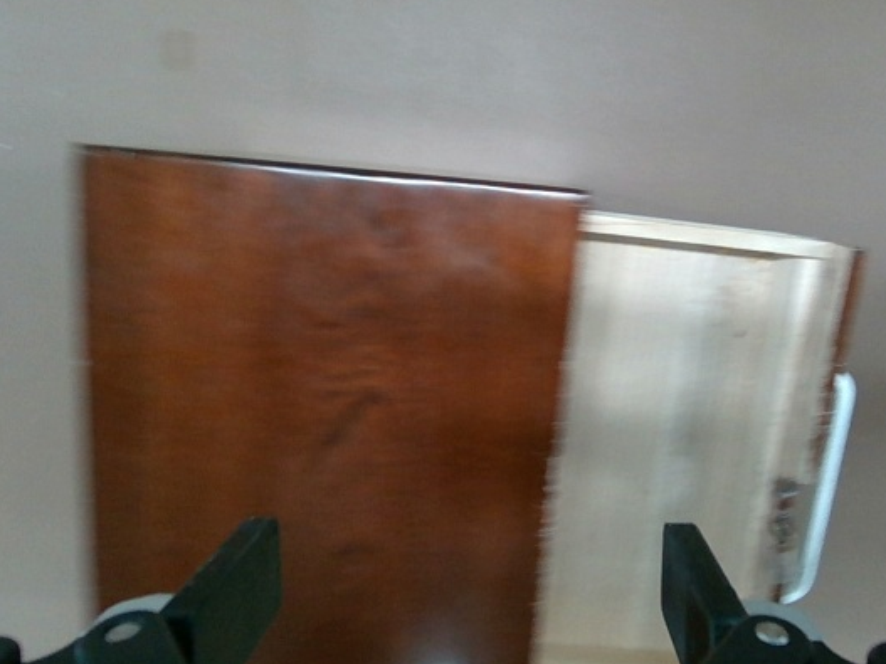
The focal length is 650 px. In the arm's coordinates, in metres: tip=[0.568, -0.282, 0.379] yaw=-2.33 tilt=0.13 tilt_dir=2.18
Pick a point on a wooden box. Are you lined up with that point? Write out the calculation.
Wooden box: at (325, 404)
Spot straight below the gripper: (501, 340)
Error right in the image ≈ -0.094 m
Error up in the image ≈ -0.033 m
Image right, in the arm's axes = (cos(yaw), sin(yaw)) = (cos(-2.33), sin(-2.33)) = (-0.688, -0.725)
Image up, in the arm's axes = (-sin(yaw), cos(yaw)) = (0.725, -0.688)
Move = error right × image right + error up × image up = -0.094 × (-0.688, -0.725) + (-0.033) × (0.725, -0.688) = (0.041, 0.091) m
Goal = tip + move = (0.568, -0.282) + (0.041, 0.091) = (0.609, -0.191) m
Distance to move = √(0.041² + 0.091²) = 0.100 m
Lined up (within 0.02 m)? 0.100 ≥ 0.02, so no
